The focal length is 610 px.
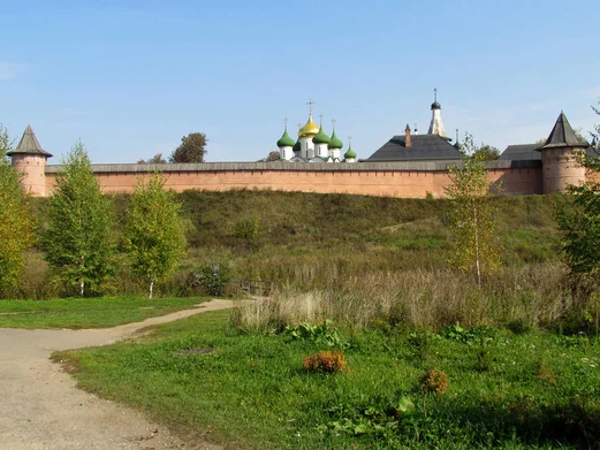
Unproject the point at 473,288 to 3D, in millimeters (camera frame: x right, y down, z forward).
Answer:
(2941, 1072, 10472)

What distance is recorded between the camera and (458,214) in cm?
1720

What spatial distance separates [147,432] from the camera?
5.04 meters

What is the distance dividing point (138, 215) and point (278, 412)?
16587 mm

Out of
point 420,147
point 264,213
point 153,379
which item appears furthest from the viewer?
point 420,147

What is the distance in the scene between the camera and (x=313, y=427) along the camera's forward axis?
503cm

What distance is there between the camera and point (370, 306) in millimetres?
9859

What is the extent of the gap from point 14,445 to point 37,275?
19.6 m

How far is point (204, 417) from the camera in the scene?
17.6 feet

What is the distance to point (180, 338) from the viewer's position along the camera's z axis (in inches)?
375

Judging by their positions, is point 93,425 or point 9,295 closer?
point 93,425

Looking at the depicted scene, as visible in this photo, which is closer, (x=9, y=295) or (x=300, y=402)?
(x=300, y=402)

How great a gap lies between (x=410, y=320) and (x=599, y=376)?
134 inches

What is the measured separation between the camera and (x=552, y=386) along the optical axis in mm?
5959

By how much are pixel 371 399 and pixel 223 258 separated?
20748 millimetres

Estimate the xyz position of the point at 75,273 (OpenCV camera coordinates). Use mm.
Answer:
(-7546, 1625, 20519)

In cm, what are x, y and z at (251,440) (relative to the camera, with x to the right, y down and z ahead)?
(-38, 168, 479)

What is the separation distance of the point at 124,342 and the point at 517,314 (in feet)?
20.8

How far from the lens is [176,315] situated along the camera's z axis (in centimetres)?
1484

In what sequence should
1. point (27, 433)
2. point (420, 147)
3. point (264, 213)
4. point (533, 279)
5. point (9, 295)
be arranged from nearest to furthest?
1. point (27, 433)
2. point (533, 279)
3. point (9, 295)
4. point (264, 213)
5. point (420, 147)

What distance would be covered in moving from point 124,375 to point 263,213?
101 ft

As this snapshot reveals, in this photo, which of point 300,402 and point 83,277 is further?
point 83,277

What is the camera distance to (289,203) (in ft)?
129
